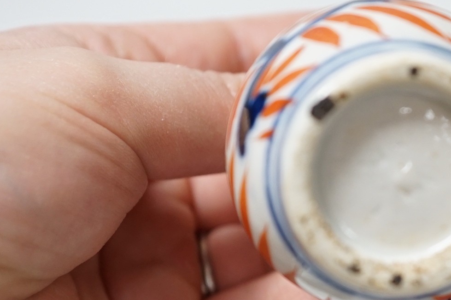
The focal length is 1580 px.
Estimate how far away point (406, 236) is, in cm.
27.2
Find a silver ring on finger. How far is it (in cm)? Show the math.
Location: (205, 265)
Edges: (201, 231), (210, 295)
Size in pixels = √((210 − 201)² + (295 − 231)²) = 65 px
Actual size ≈ 1.6 cm
Distance from the camera = focal length × actual size ÷ size in pixels = 1580 × 1.6 ÷ 65 = 38.9 cm
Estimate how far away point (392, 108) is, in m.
0.269
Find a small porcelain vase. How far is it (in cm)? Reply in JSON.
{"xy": [382, 153], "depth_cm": 27.1}
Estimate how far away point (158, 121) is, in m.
0.329
